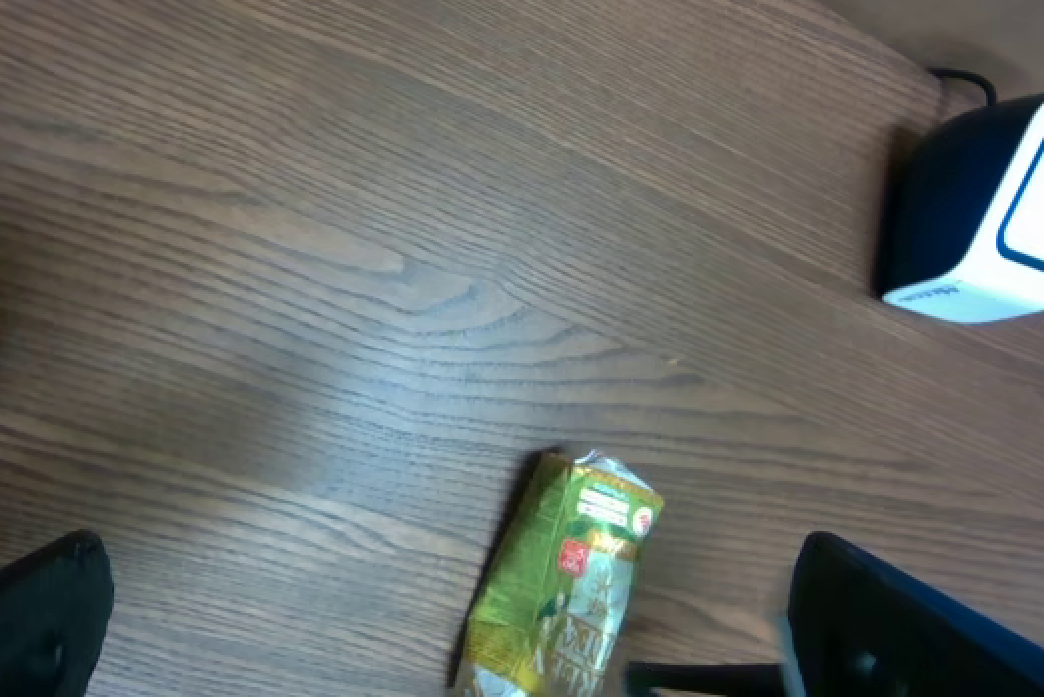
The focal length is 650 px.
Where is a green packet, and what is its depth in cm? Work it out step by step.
Location: (549, 606)
Edge pixels: (494, 563), (626, 608)
Size in the image = √((626 - 494)² + (608 - 563)²) = 139 px
Actual size ≈ 6.4 cm
Depth = focal length × actual size / size in the image = 650 × 6.4 / 139 = 29.9 cm
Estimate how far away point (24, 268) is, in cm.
26.8
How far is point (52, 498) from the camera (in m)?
0.269
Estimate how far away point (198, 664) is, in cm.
28.5
